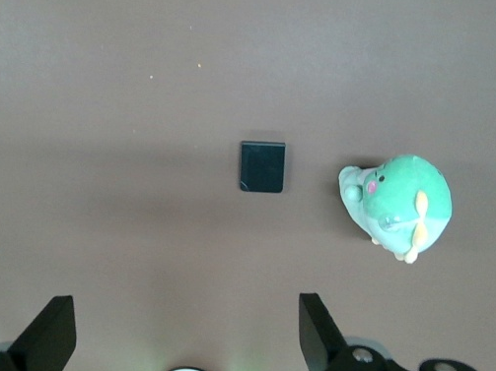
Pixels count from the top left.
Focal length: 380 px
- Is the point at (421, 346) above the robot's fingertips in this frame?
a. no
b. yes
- a.
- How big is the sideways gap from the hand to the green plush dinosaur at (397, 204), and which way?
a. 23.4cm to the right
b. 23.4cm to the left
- a.
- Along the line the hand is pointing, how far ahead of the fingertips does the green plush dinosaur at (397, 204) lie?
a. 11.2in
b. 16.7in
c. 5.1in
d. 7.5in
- a.
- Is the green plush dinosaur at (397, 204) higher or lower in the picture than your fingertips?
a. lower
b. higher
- b.
